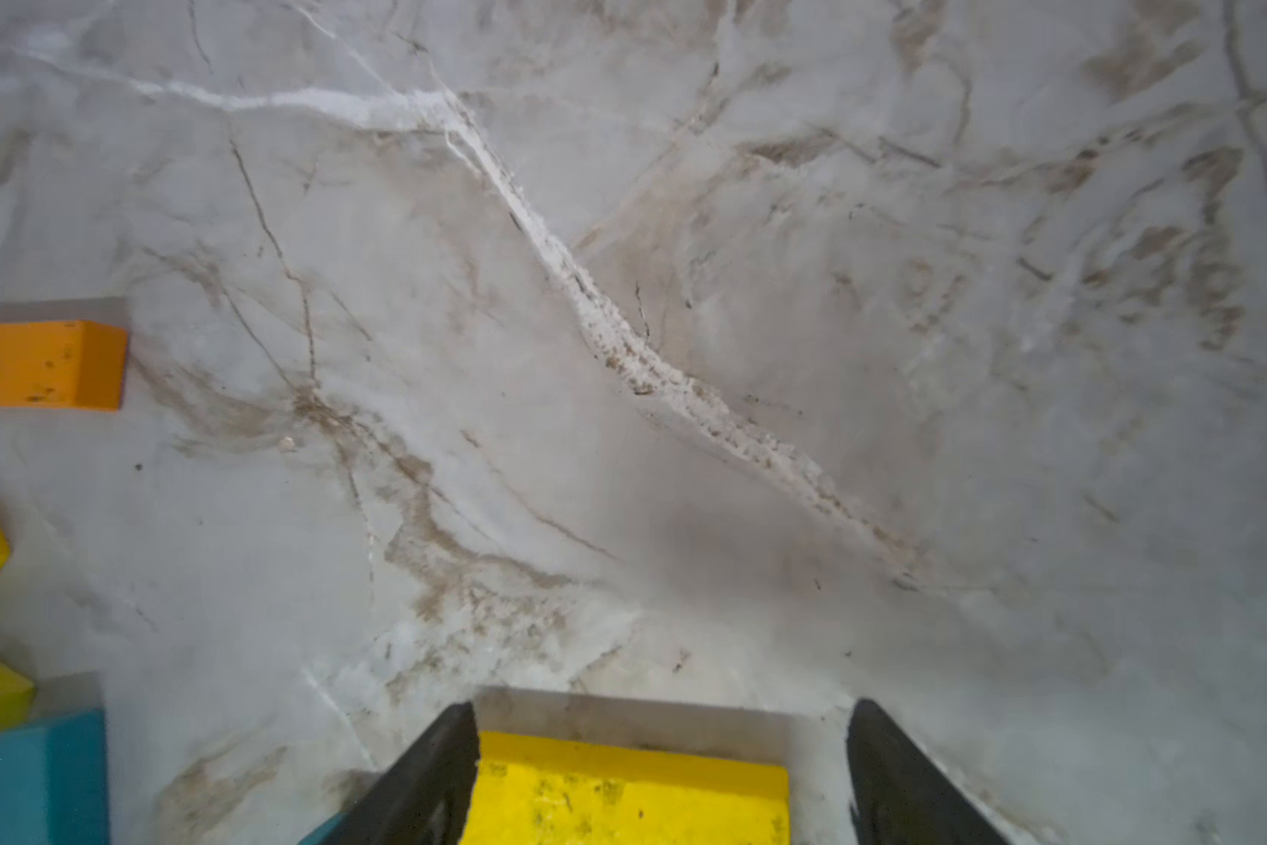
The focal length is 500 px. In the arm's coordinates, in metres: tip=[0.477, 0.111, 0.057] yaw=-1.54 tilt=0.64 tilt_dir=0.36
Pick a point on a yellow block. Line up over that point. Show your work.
Yellow block: pixel (591, 819)
Going straight down, the gripper lands at: (698, 674)
Error right in the image ~ -0.023 m
Error up in the image ~ -0.029 m
Image right, in the arm's axes = (cos(yaw), sin(yaw)) = (cos(-1.54), sin(-1.54)) = (0.031, -1.000)
Image up, in the arm's axes = (-sin(yaw), cos(yaw)) = (1.000, 0.031)
Move = error right * image right + error up * image up = -0.023 * (0.031, -1.000) + (-0.029) * (1.000, 0.031) = (-0.030, 0.022) m
Target = tip + move = (0.477, 0.111) + (-0.030, 0.022) = (0.447, 0.133) m
Length of the move = sqrt((-0.030)**2 + 0.022**2) = 0.037 m
Already lined up (within 0.02 m)? 0.037 >= 0.02, so no
